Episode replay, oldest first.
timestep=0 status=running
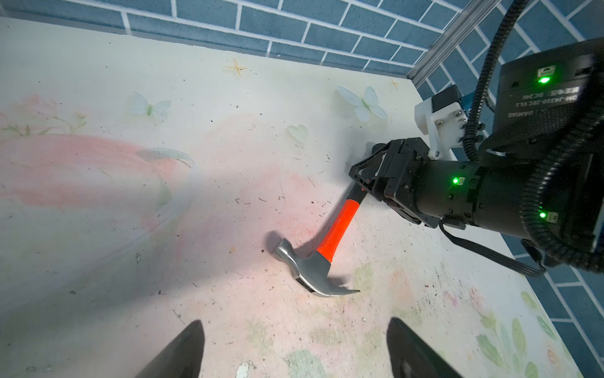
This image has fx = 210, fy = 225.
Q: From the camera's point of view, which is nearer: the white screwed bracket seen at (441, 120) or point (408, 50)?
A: The white screwed bracket seen at (441, 120)
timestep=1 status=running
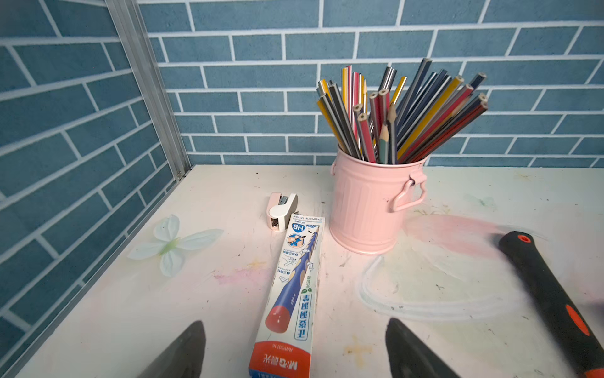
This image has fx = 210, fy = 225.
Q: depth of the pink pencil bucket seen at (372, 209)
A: 220 mm
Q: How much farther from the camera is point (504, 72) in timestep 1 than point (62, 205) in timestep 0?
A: 174 mm
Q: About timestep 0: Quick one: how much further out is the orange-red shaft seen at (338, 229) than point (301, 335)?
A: 50 mm
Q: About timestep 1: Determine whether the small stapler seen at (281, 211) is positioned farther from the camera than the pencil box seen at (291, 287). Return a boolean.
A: True
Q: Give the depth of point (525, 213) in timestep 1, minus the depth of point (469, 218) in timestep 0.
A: 136 mm
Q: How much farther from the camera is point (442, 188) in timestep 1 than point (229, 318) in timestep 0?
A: 167 mm
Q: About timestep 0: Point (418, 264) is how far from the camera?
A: 315 mm
